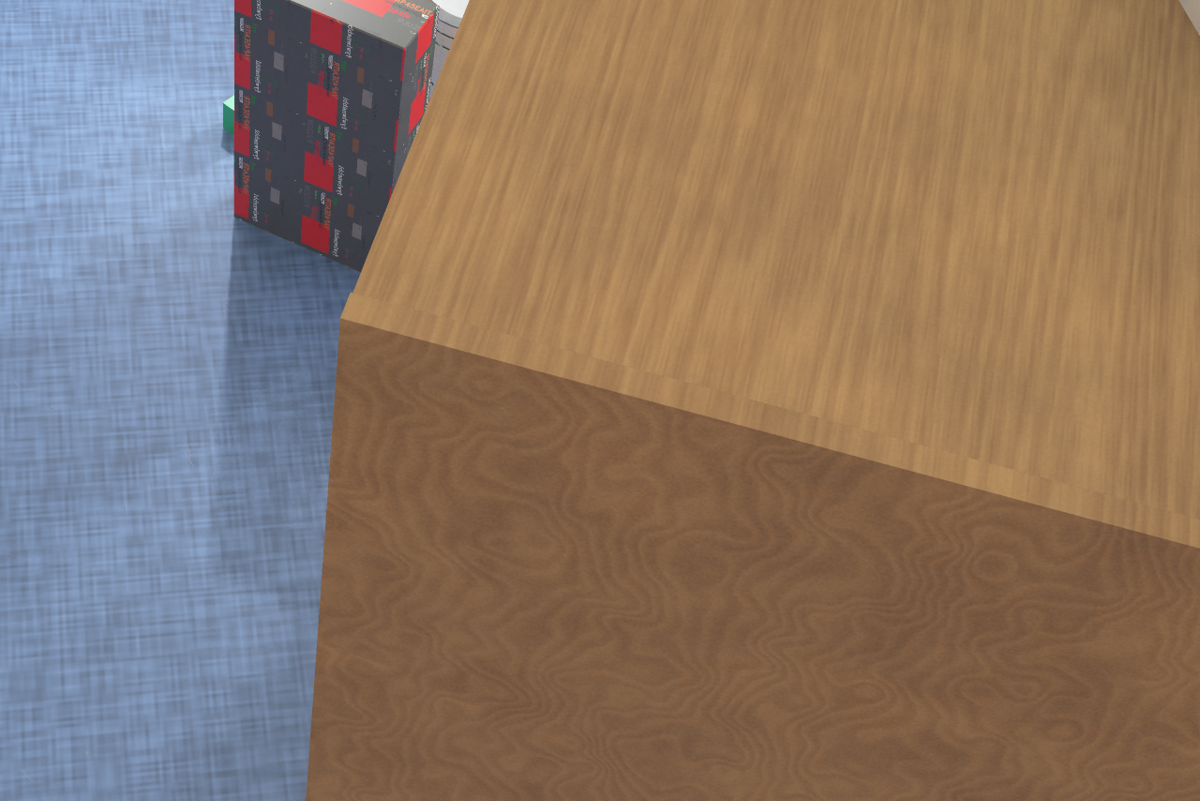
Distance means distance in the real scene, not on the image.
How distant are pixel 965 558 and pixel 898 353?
5.5 cm

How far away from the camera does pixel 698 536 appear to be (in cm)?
51.8

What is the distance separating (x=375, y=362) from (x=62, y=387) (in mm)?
615

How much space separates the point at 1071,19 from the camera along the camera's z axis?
1.938 ft

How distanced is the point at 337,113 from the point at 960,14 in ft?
1.73

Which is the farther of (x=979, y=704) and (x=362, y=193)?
(x=362, y=193)

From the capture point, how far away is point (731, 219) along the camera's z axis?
0.52 meters

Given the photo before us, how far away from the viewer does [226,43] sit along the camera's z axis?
1.23 m

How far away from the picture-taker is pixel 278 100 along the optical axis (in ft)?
3.48

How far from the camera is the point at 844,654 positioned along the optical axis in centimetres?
54.7

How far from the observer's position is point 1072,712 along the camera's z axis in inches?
21.43

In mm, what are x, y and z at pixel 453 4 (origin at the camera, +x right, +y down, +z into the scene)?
(-84, -227, 1125)

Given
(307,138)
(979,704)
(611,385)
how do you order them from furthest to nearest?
(307,138) → (979,704) → (611,385)

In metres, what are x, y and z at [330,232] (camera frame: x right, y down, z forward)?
(-0.154, -0.096, 1.122)

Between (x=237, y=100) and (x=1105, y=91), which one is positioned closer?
(x=1105, y=91)

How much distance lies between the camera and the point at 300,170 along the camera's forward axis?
3.588 feet

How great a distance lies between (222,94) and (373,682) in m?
0.67

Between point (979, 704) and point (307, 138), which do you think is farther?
point (307, 138)

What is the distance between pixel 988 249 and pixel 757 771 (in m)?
0.18

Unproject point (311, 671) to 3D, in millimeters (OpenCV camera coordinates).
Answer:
(-144, 135, 980)

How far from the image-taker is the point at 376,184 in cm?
107.6

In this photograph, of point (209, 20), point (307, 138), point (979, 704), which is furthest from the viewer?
point (209, 20)

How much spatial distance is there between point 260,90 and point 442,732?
52.4 centimetres
